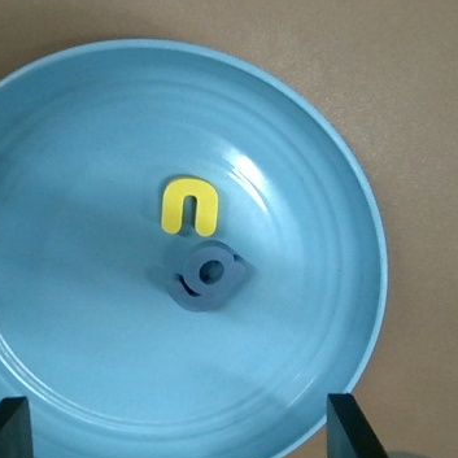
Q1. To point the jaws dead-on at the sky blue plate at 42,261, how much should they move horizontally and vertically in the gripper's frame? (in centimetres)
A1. Move the gripper 6.3 centimetres to the left and 3.5 centimetres up.

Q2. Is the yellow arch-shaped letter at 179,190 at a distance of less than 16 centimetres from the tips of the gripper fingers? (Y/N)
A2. Y

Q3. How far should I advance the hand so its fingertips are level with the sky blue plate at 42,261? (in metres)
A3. About 0.060 metres.

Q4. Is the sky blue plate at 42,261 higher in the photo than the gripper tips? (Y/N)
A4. Y.

